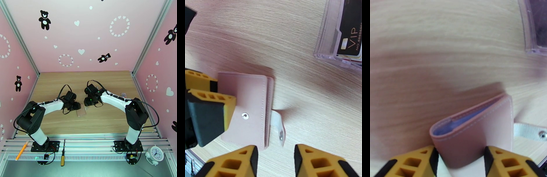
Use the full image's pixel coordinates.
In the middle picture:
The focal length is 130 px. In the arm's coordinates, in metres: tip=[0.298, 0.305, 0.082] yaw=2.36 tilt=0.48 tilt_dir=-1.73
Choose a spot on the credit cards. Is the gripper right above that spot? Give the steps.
Credit cards: pixel (353, 23)
Where the gripper would land: (293, 117)
Error right in the picture: about 0.061 m
Error up in the picture: about 0.100 m
Picture right, in the arm's axes = (cos(yaw), sin(yaw)) = (cos(2.36), sin(2.36)) = (-0.710, 0.704)
Picture up, in the arm's axes = (-sin(yaw), cos(yaw)) = (-0.704, -0.710)
Move = error right * picture right + error up * picture up = 0.061 * (-0.710, 0.704) + 0.100 * (-0.704, -0.710) = (-0.114, -0.028) m
Target = tip + move = (0.298, 0.305) + (-0.114, -0.028) = (0.184, 0.277) m
Distance to move = sqrt((-0.114)^2 + (-0.028)^2) = 0.117 m
Lined up (within 0.02 m)? 0.117 >= 0.02, so no
